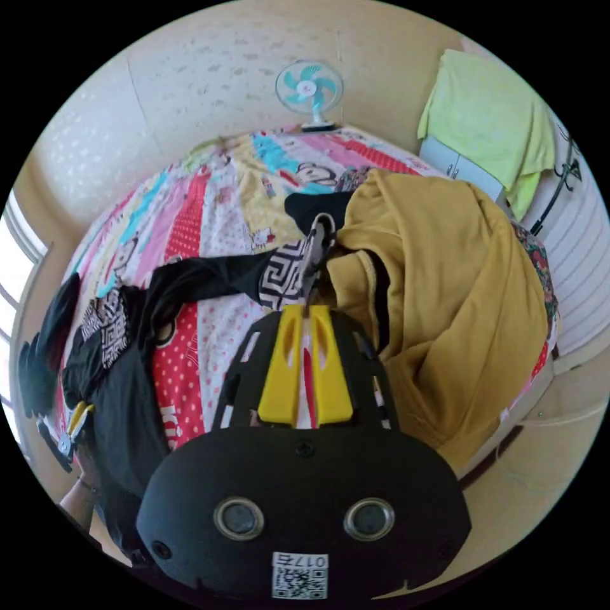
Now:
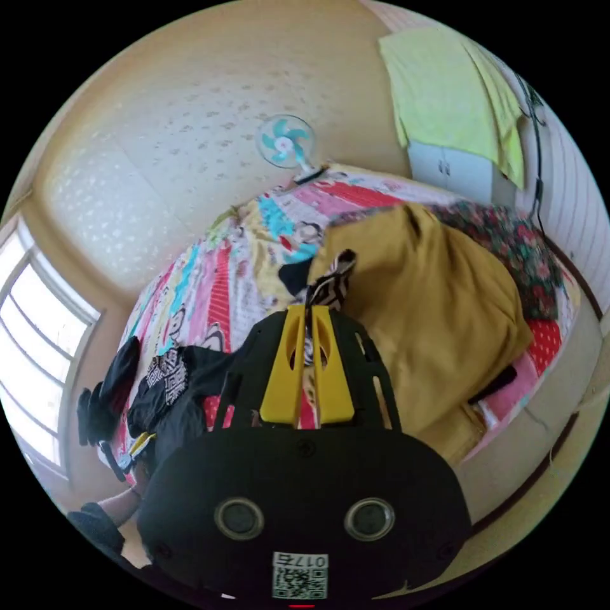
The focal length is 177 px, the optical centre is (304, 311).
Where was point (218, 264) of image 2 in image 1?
[191, 189]
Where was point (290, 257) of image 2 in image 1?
[295, 190]
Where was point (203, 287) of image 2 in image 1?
[166, 214]
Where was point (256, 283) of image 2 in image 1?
[243, 212]
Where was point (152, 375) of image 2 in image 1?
[88, 324]
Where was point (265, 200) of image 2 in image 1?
[261, 137]
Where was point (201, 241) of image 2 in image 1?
[173, 166]
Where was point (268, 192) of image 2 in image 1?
[266, 131]
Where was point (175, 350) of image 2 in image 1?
[117, 290]
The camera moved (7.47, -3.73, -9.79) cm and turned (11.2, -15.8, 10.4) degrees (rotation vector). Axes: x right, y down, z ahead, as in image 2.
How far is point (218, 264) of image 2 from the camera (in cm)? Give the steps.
Same point in image 1: (191, 189)
Lens distortion: too large to triangulate
Depth by eye ≈ 69.6 cm
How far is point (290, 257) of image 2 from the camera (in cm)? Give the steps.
Same point in image 1: (295, 190)
Lens distortion: too large to triangulate
Depth by eye ≈ 46.7 cm
